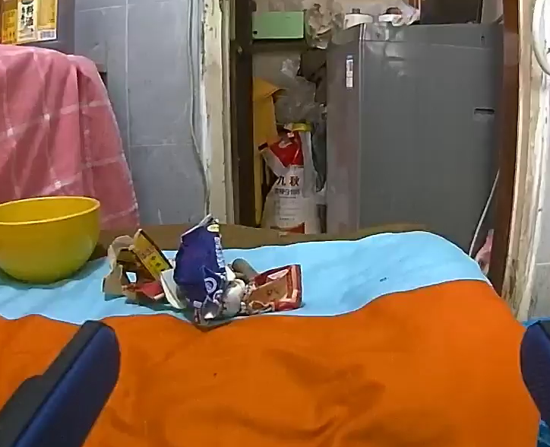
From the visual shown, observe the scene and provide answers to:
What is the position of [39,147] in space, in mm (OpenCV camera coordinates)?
(-336, -103, 597)

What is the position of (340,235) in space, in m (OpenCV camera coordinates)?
(0.070, 0.013, 0.499)

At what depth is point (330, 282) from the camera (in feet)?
1.346

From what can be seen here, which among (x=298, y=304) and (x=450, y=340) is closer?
(x=450, y=340)

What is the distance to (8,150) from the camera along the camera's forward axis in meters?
0.518

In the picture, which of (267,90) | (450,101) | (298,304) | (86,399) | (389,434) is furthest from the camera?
(267,90)

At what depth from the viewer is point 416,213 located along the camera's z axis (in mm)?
1344

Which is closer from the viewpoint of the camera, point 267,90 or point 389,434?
point 389,434

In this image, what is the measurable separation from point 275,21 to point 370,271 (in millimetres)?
1736

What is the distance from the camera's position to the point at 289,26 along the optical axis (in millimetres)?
1887

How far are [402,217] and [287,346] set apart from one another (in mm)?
1117

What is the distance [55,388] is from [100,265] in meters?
0.403

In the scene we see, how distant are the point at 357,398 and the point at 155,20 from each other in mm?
844

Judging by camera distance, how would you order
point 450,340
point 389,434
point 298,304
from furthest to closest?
point 298,304 → point 450,340 → point 389,434

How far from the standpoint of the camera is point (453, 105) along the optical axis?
125.5cm

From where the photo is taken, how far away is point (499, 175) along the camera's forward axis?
106.6 cm

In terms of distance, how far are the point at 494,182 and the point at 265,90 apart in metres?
0.942

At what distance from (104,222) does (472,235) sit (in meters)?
1.077

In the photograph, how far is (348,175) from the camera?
4.769 ft

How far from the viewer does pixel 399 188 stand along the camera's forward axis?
132.2 cm

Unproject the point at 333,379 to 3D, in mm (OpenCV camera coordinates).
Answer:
(33, 91, 260)

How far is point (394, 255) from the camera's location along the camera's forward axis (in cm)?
41.7

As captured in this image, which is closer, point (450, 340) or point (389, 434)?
point (389, 434)
